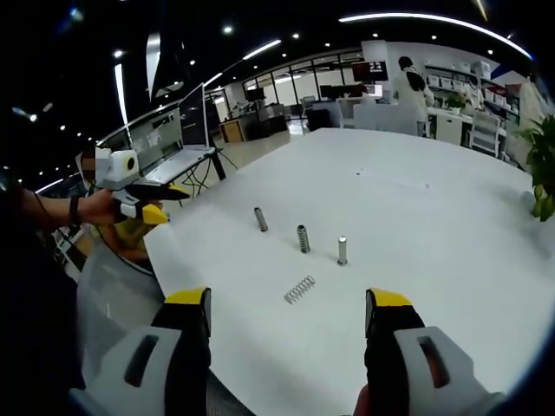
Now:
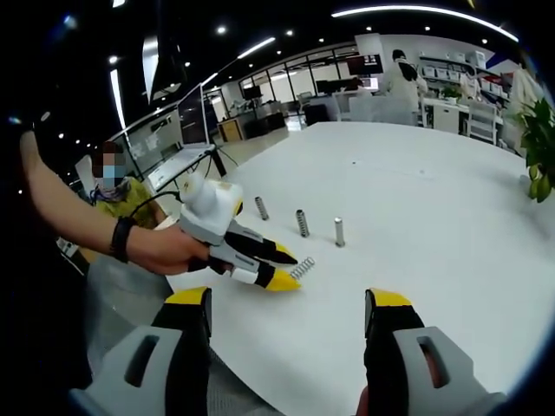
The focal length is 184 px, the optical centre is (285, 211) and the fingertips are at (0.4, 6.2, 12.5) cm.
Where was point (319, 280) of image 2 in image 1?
[318, 300]
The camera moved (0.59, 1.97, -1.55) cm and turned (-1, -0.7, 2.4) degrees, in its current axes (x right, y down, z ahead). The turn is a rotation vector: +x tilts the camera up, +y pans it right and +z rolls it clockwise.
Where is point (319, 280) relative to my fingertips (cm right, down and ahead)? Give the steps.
Match in image 1: (318, 300)
Lens distortion: too large to triangulate
Estimated depth ≈ 26.6 cm
Right of the camera ≈ 5.2 cm
Down from the camera ≈ 10.6 cm
Offset = (right, down, depth) − fingertips = (5.2, 10.6, 26.6) − (0.4, 6.2, 12.5) = (4.8, 4.4, 14.1) cm
Is that point where the fingertips would close? no
